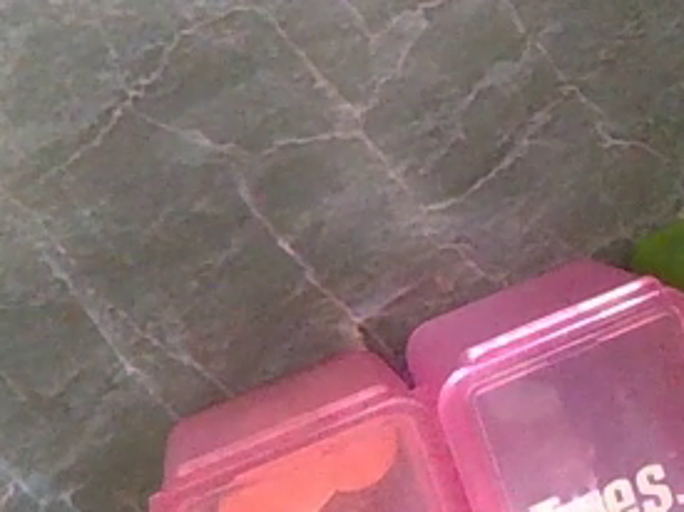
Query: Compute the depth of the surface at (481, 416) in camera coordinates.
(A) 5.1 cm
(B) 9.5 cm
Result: (B)
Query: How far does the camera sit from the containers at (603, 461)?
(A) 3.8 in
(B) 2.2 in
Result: (A)
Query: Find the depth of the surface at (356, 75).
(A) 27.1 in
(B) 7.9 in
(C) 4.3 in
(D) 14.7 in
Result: (C)
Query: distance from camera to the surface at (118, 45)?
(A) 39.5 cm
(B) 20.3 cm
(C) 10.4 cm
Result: (C)
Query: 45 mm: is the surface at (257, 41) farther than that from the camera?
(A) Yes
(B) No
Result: (A)
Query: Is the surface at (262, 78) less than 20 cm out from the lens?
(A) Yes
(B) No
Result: (A)
